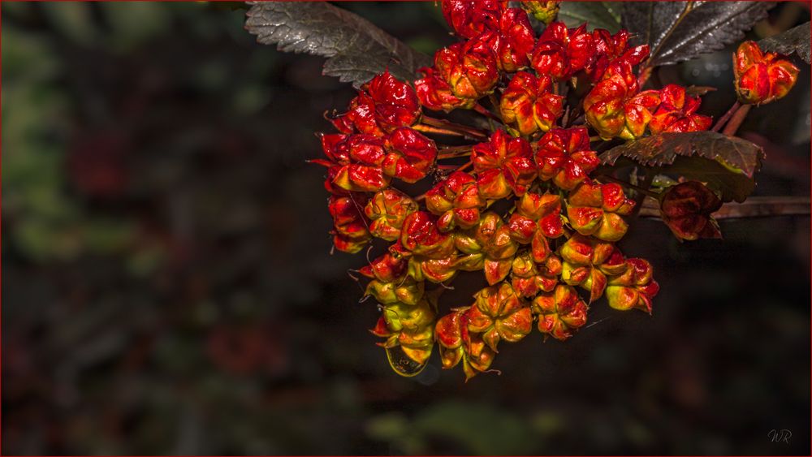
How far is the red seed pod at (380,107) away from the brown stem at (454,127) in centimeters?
1.2
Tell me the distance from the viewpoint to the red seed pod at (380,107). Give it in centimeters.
16.4
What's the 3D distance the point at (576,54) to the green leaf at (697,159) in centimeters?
2.2
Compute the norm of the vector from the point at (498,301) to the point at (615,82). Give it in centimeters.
3.0
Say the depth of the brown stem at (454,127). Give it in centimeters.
17.2
